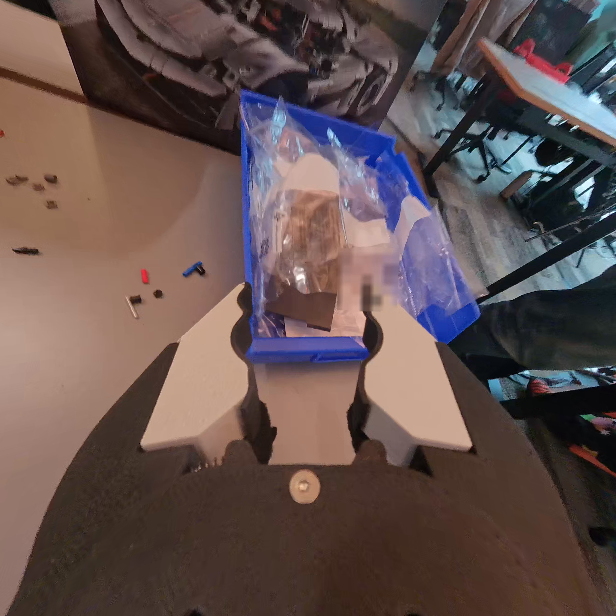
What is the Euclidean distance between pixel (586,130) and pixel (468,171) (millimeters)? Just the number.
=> 1058
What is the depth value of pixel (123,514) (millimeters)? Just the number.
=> 49
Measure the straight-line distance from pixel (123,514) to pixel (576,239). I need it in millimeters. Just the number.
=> 1201
